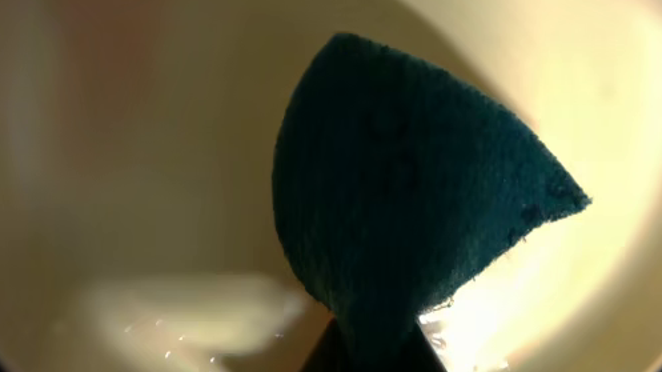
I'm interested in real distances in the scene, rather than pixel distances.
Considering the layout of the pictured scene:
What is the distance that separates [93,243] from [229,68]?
55 mm

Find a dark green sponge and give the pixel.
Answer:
(408, 215)

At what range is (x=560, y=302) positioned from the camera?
0.130 meters

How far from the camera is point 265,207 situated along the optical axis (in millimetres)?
114

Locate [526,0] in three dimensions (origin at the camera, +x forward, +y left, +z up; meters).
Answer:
(0.111, -0.052, 0.050)

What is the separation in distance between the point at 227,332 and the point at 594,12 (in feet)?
0.441

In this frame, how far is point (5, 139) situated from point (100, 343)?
0.175 feet

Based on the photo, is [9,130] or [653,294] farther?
[653,294]

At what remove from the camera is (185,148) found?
109mm

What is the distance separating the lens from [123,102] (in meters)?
0.106

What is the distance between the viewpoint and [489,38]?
0.112 meters

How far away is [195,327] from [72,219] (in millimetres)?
40

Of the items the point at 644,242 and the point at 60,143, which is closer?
the point at 60,143

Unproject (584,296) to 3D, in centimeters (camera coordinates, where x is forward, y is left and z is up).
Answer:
(13.0, -8.1, -3.5)

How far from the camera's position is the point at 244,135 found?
0.361 feet

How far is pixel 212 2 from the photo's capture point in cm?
10.4

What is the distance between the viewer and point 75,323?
0.112 metres
